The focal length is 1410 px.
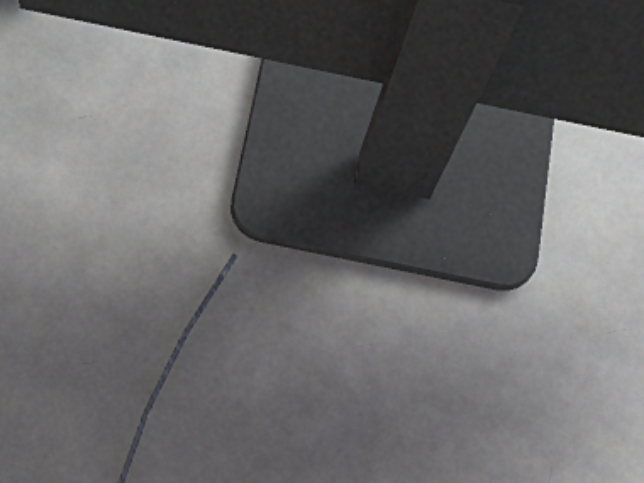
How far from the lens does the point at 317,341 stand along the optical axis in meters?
0.961

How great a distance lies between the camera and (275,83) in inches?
39.97

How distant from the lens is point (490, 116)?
1026 millimetres

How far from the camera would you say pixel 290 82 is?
101.7 centimetres

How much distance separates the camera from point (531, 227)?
3.275ft

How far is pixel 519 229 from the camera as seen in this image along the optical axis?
99.7cm
